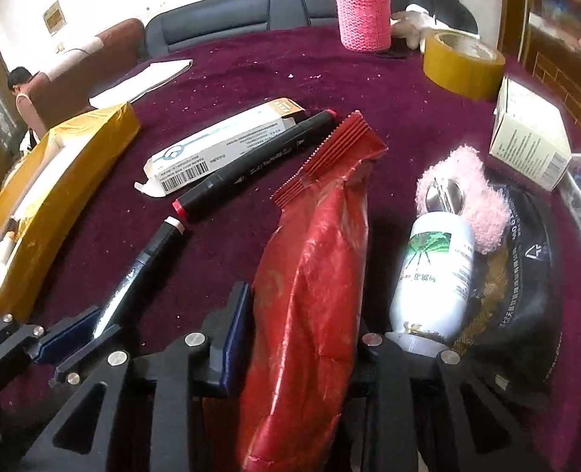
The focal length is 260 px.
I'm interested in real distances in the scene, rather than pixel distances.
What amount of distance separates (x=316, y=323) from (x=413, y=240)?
0.217 feet

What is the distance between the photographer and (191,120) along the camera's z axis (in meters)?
0.24

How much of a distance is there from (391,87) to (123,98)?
15.99 inches

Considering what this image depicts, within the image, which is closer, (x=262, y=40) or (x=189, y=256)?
(x=189, y=256)

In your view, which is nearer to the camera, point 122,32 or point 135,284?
point 135,284

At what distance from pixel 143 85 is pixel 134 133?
0.641 ft

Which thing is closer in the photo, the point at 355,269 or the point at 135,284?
the point at 355,269

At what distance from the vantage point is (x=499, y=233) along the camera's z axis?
0.10m

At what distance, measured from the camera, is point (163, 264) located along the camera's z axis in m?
0.15

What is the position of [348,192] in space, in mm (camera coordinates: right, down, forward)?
(20, -15, 89)

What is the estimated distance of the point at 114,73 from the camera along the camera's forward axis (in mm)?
1036

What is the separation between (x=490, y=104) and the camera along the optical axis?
203mm

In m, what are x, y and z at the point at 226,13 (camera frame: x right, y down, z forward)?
(-0.309, -1.102, 0.930)

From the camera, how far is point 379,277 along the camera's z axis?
12.8 centimetres

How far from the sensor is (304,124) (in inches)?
7.39

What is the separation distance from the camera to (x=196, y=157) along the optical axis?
178 millimetres

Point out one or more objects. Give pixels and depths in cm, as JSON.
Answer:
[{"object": "white carton", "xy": [224, 144], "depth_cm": 18.2}, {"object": "white bottle", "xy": [434, 277], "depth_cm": 9.1}, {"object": "red foil packet", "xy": [314, 285], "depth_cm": 7.3}]

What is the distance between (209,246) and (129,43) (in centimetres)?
174.3
